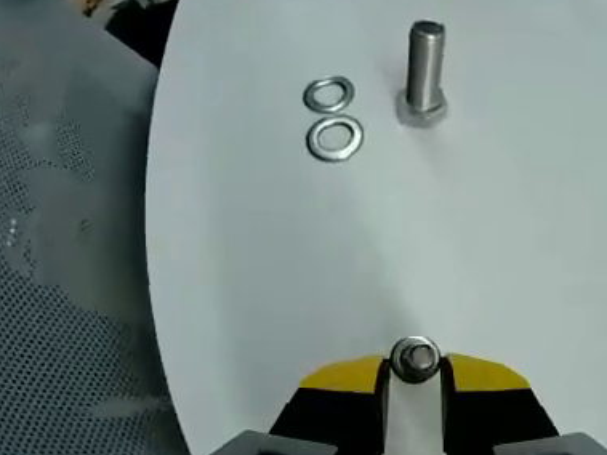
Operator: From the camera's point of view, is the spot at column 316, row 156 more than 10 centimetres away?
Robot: Yes.
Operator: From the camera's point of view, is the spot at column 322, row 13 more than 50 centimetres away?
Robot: No.
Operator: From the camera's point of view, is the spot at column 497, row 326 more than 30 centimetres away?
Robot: No.
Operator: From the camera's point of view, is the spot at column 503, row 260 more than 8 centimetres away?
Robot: Yes.
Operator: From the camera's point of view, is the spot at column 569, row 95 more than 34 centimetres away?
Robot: No.
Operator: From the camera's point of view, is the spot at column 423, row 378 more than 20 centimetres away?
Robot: No.
